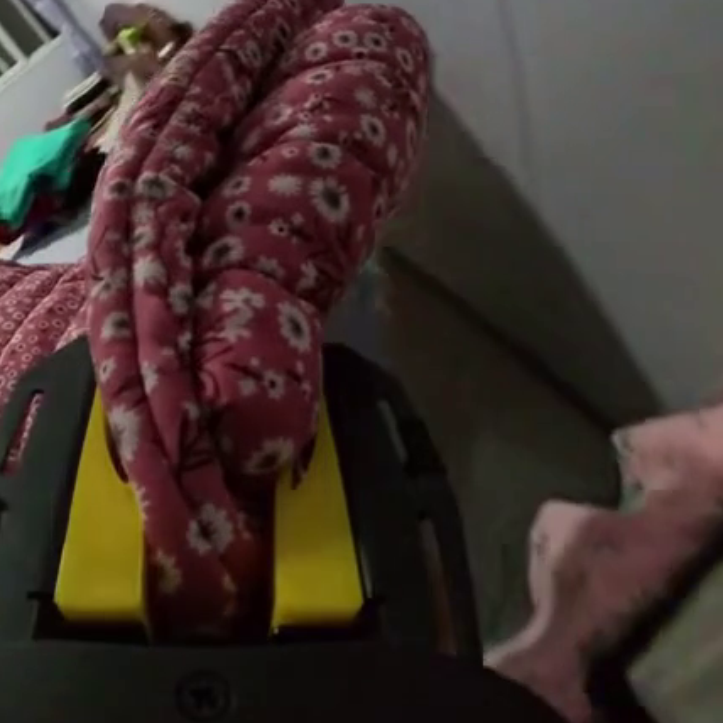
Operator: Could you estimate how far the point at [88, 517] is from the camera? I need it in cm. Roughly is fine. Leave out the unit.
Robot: 6
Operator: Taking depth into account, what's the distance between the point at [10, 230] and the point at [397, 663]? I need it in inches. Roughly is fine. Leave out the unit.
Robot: 56
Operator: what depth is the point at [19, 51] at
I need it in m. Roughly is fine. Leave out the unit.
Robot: 2.47
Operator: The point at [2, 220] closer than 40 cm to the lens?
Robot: No.
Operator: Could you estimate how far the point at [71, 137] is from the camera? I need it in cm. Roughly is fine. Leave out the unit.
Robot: 103
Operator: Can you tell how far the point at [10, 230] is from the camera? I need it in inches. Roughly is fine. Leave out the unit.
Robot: 40
